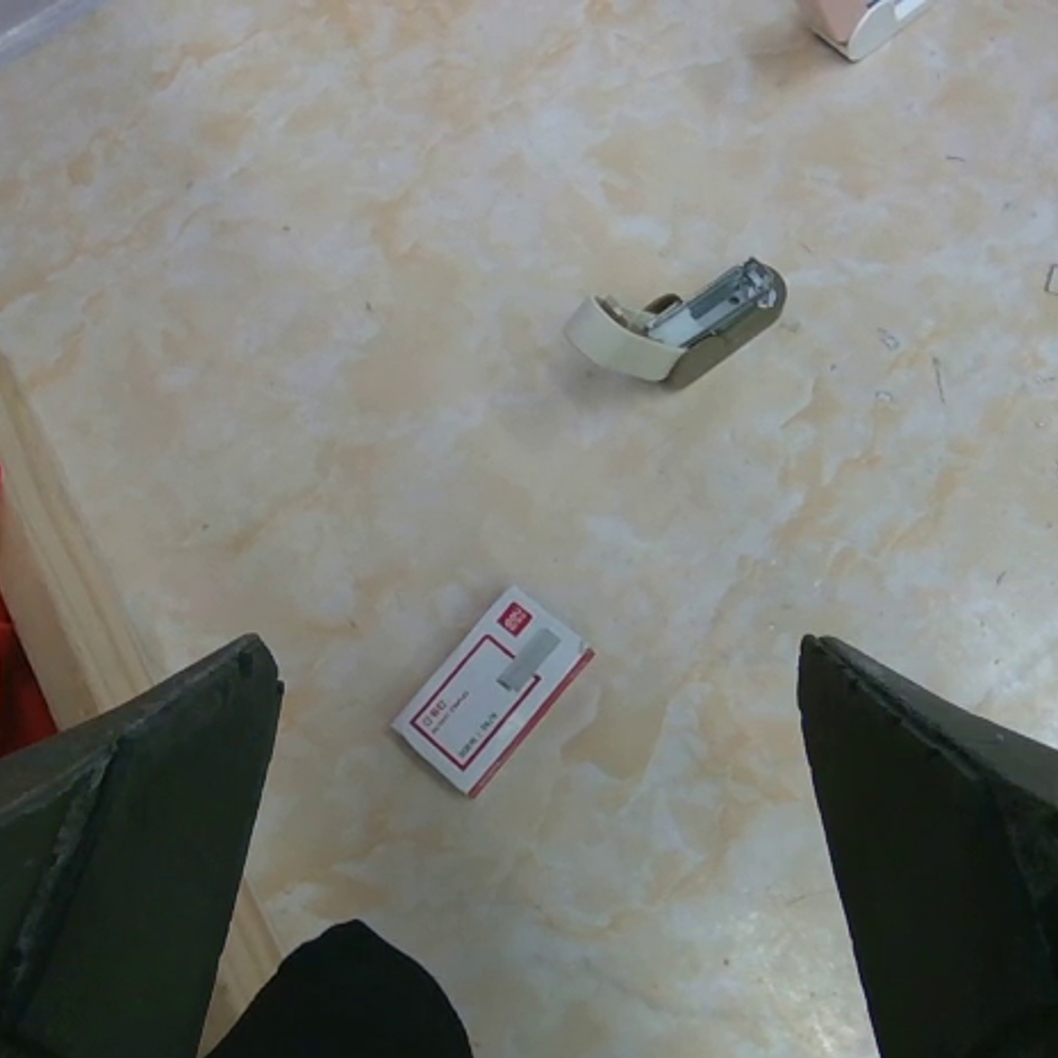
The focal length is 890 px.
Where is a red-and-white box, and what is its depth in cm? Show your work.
Position in the image: (513, 665)
Opposite edges: (431, 762), (555, 617)
Size in pixels = √((555 - 431)² + (762 - 617)²) = 191 px
Actual size ≈ 6.8 cm
Depth = focal length · actual size / size in pixels = 890 · 6.8 / 191 = 31.7 cm
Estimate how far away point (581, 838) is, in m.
0.310
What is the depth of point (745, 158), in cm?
38.3
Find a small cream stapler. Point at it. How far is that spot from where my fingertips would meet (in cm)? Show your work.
Where the fingertips would meet: pixel (538, 662), depth ≈ 14.9 cm
Small cream stapler: pixel (670, 342), depth ≈ 33.7 cm
Forward = object depth - fingertip depth = 33.7 - 14.9 = 18.8 cm
Right of the fingertips ≈ 5.1 cm
Down from the fingertips ≈ -9.7 cm
Straight-line distance = √(forward² + right² + down²) = √(18.8² + 5.1² + (-9.7)²) = 21.8 cm
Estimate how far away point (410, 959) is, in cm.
30.6
